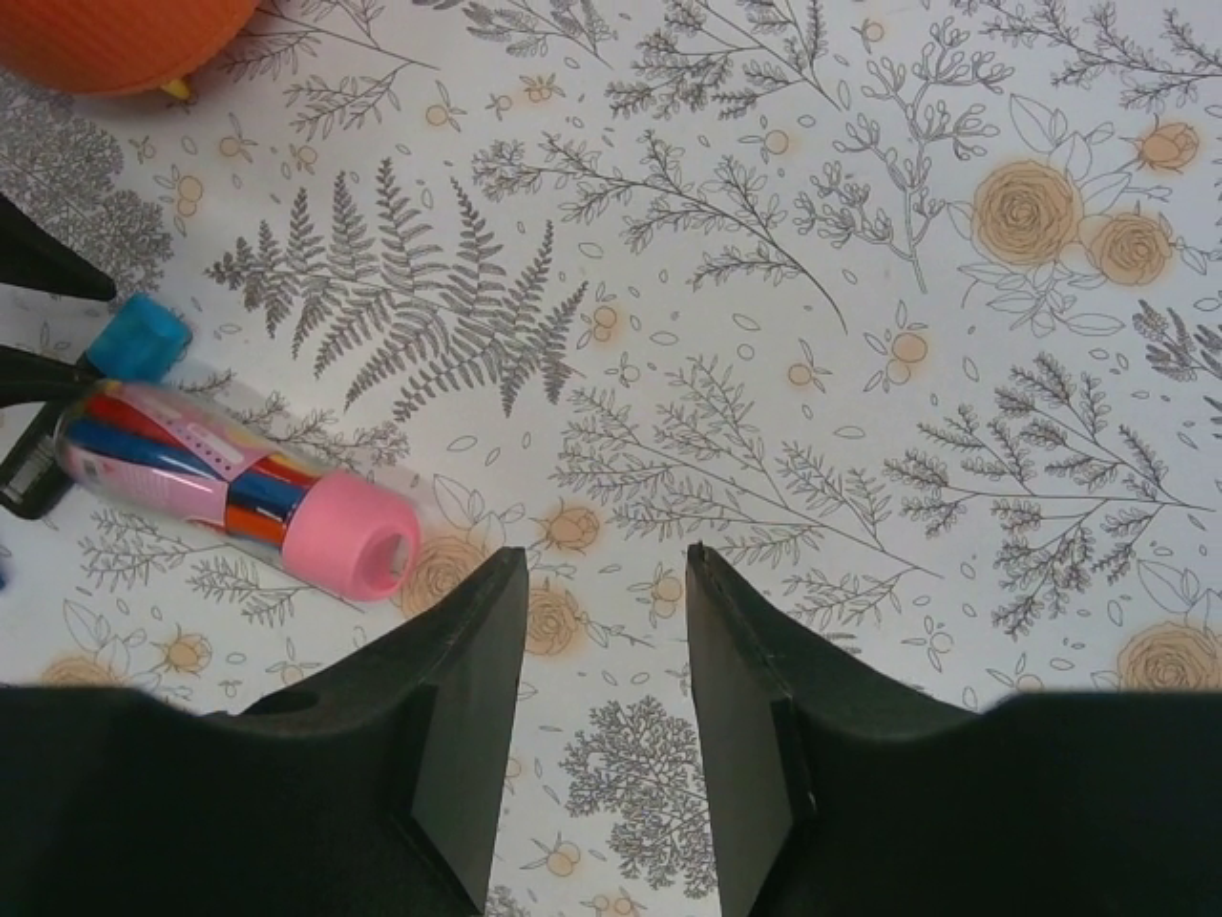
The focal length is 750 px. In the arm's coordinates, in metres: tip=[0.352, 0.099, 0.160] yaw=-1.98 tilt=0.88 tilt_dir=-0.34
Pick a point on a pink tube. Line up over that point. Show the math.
Pink tube: pixel (249, 499)
Spot straight below the gripper: (641, 519)
Offset right in the image ≈ -0.139 m
Offset up in the image ≈ 0.009 m
Image right, in the arm's axes = (cos(yaw), sin(yaw)) = (cos(-1.98), sin(-1.98)) = (-0.398, -0.917)
Image up, in the arm's axes = (-sin(yaw), cos(yaw)) = (0.917, -0.398)
Move = offset right × image right + offset up × image up = -0.139 × (-0.398, -0.917) + 0.009 × (0.917, -0.398) = (0.064, 0.124) m
Goal = tip + move = (0.352, 0.099) + (0.064, 0.124) = (0.416, 0.223) m
Length of the move = √(0.064² + 0.124²) = 0.140 m
Lined up to begin with (within 0.02 m)? 0.140 ≥ 0.02, so no
